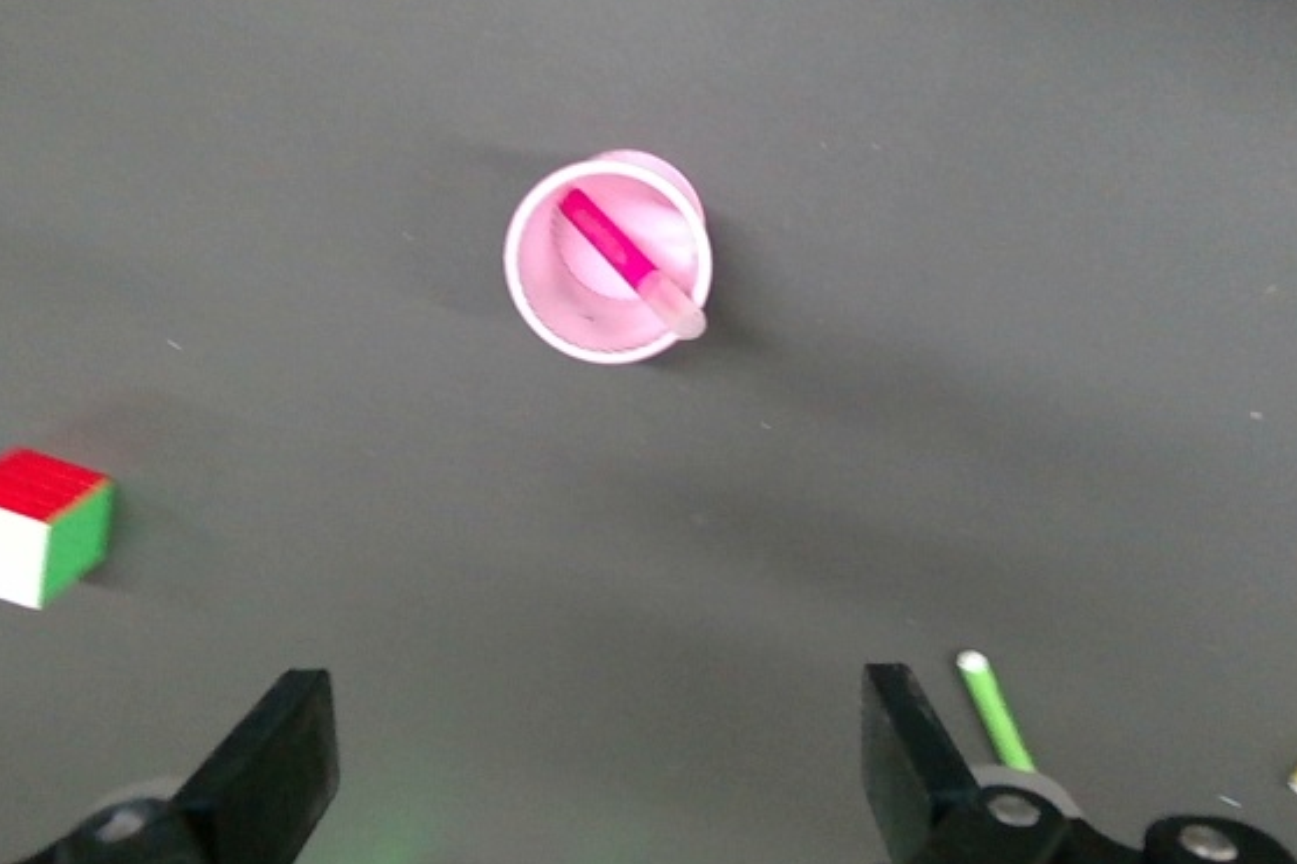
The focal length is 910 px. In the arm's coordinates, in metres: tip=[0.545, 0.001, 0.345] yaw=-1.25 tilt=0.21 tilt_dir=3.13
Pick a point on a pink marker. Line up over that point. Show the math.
Pink marker: at (655, 287)
Spot straight below the gripper: (683, 316)
Gap right in the image ~ -0.010 m
Gap up in the image ~ 0.026 m
Image right, in the arm's axes = (cos(yaw), sin(yaw)) = (cos(-1.25), sin(-1.25)) = (0.315, -0.949)
Image up, in the arm's axes = (-sin(yaw), cos(yaw)) = (0.949, 0.315)
Move = gap right * image right + gap up * image up = -0.010 * (0.315, -0.949) + 0.026 * (0.949, 0.315) = (0.022, 0.018) m
Target = tip + move = (0.545, 0.001) + (0.022, 0.018) = (0.567, 0.019) m
Length of the move = sqrt(0.022**2 + 0.018**2) = 0.028 m
Lined up before moving (within 0.02 m)? 0.028 >= 0.02, so no
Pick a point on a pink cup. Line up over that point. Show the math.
Pink cup: at (571, 294)
Spot straight below the gripper: (683, 316)
Gap right in the image ~ -0.056 m
Gap up in the image ~ 0.020 m
Image right, in the arm's axes = (cos(yaw), sin(yaw)) = (cos(-1.25), sin(-1.25)) = (0.315, -0.949)
Image up, in the arm's axes = (-sin(yaw), cos(yaw)) = (0.949, 0.315)
Move = gap right * image right + gap up * image up = -0.056 * (0.315, -0.949) + 0.020 * (0.949, 0.315) = (0.001, 0.059) m
Target = tip + move = (0.545, 0.001) + (0.001, 0.059) = (0.546, 0.060) m
Length of the move = sqrt(0.001**2 + 0.059**2) = 0.059 m
Lined up before moving (within 0.02 m)? 0.059 >= 0.02, so no
